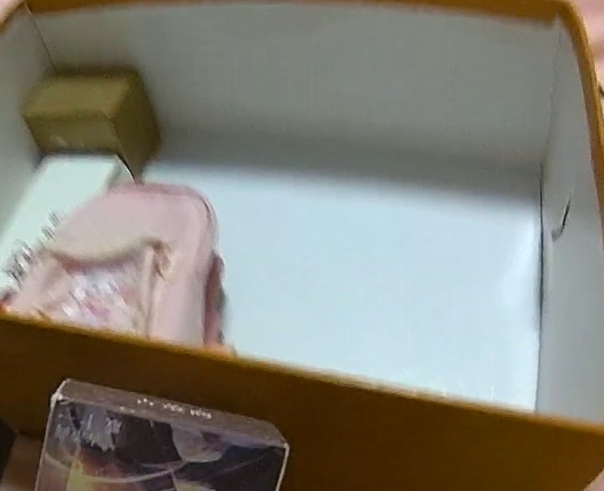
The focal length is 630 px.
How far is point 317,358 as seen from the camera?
288 millimetres

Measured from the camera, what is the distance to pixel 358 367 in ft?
0.929

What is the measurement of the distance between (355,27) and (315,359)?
6.41 inches

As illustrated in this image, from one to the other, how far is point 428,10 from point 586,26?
233 mm

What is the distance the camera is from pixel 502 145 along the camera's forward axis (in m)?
0.344

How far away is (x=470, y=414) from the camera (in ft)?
0.496

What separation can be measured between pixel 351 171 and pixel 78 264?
164mm

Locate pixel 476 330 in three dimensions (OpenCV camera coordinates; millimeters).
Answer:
(82, 36, 292)

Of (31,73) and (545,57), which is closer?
(545,57)

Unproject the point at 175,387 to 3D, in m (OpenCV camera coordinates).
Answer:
(-0.036, 0.040, 0.179)

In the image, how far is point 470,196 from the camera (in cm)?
34.4

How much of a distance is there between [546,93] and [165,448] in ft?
0.881

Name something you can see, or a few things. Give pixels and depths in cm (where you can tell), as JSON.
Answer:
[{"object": "orange cardboard box", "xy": [338, 410], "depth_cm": 16.6}, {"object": "flat white box", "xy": [53, 212]}, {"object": "pink pouch", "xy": [121, 273], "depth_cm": 26.2}, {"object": "small gold box", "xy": [91, 114], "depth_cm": 33.3}]

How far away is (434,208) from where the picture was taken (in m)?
0.341

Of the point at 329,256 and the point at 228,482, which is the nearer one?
the point at 228,482

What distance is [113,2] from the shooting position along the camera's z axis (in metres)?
0.324

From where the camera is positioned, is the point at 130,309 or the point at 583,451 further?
the point at 130,309

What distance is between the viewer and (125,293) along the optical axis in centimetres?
25.4
